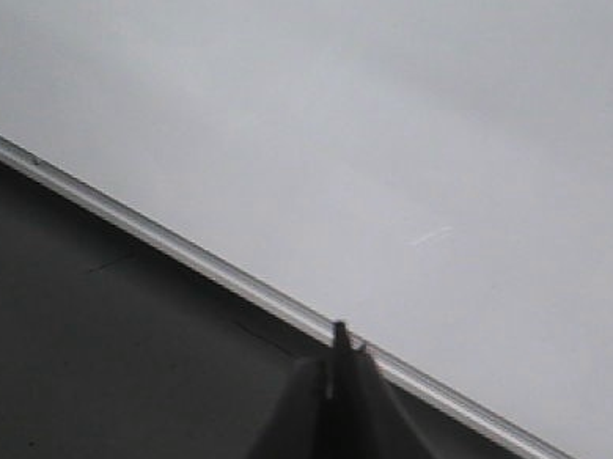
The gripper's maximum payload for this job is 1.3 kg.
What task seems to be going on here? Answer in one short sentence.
No clear task can be seen, as nothing is being held or handled in view.
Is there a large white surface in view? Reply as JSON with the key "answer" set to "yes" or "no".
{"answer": "yes"}
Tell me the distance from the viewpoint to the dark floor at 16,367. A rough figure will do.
4 feet
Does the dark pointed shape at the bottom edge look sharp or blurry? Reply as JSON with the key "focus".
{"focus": "blurry"}
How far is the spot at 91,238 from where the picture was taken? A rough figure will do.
4 feet
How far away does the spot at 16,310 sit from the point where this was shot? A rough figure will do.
4 feet
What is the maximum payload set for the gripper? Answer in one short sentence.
The maximum payload is 1.3 kg.
